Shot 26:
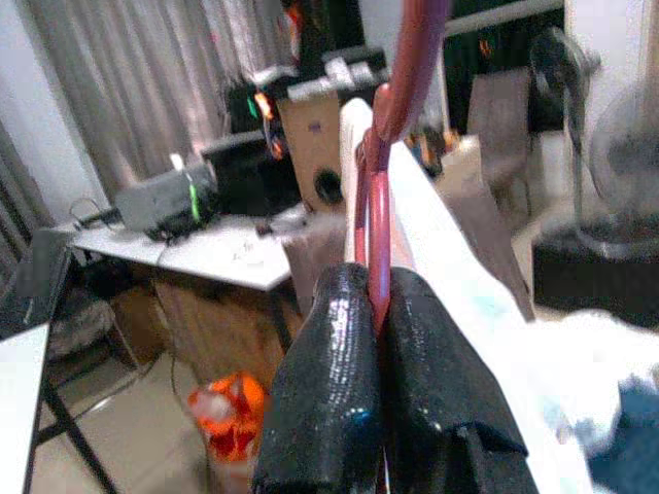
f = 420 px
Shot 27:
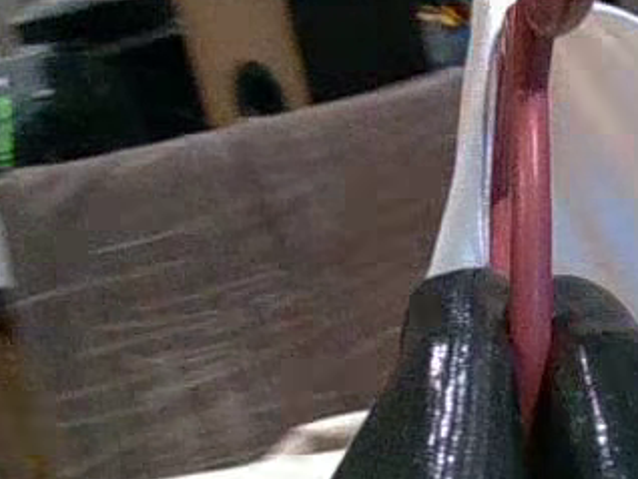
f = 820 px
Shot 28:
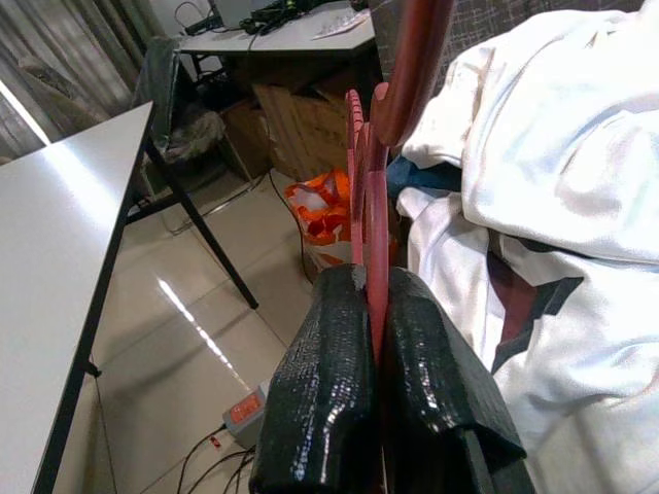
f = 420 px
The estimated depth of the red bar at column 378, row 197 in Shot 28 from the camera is 0.083 m.
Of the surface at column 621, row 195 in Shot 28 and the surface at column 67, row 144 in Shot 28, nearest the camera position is the surface at column 621, row 195 in Shot 28.
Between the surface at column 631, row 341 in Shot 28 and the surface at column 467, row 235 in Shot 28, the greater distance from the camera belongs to the surface at column 467, row 235 in Shot 28.
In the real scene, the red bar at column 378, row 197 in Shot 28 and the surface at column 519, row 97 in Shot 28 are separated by 0.212 m, point to point.
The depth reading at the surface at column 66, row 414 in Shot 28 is 0.316 m.
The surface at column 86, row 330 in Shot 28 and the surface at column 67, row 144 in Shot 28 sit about 0.729 m from each other.
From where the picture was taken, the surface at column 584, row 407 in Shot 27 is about 0.066 m away.
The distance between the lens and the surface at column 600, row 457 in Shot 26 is 0.376 m.
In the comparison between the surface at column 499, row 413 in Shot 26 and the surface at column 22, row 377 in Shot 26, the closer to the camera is the surface at column 499, row 413 in Shot 26.
